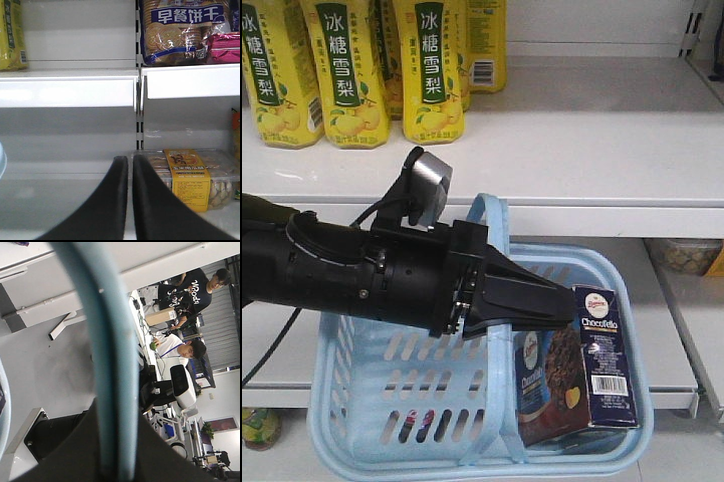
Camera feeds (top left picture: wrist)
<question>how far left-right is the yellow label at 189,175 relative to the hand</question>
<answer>11.9 cm to the right</answer>
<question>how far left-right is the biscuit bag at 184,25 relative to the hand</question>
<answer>11.1 cm to the right</answer>
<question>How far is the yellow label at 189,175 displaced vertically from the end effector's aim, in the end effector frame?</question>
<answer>21.2 cm down</answer>
